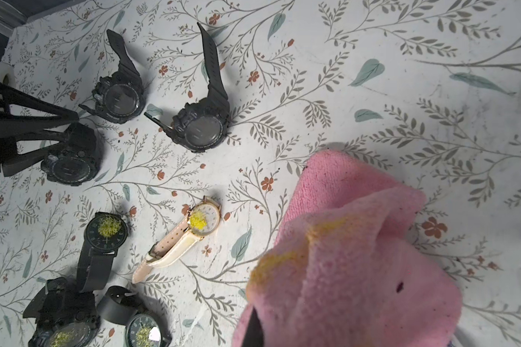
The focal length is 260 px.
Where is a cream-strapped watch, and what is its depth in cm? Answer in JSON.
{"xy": [199, 223], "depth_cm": 24.2}
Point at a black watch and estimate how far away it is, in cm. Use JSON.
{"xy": [121, 307], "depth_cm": 24.7}
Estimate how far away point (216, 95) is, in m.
0.25
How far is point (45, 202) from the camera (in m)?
0.37
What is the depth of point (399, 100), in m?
0.22
